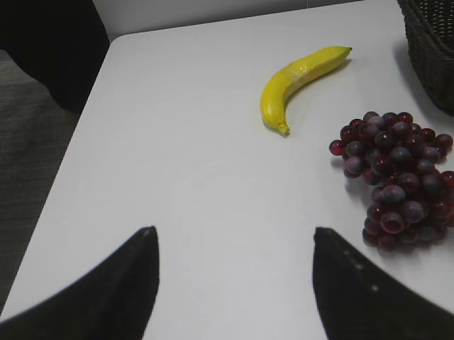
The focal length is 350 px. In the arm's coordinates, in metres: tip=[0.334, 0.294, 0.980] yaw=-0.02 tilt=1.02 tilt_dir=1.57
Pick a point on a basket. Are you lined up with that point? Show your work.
Basket: at (433, 50)
Spot straight below the gripper: below the picture
Error right in the picture ≈ 0.207 m
Error up in the picture ≈ 0.272 m
Picture right, in the arm's axes = (cos(yaw), sin(yaw)) = (cos(-0.02), sin(-0.02)) = (1.000, -0.020)
Picture up, in the arm's axes = (-sin(yaw), cos(yaw)) = (0.020, 1.000)
Move = error right × picture right + error up × picture up = 0.207 × (1.000, -0.020) + 0.272 × (0.020, 1.000) = (0.212, 0.268) m
Goal = tip + move = (0.334, 0.294) + (0.212, 0.268) = (0.546, 0.562) m
Distance to move = √(0.212² + 0.268²) = 0.342 m
Lined up (within 0.02 m)? 0.342 ≥ 0.02, so no
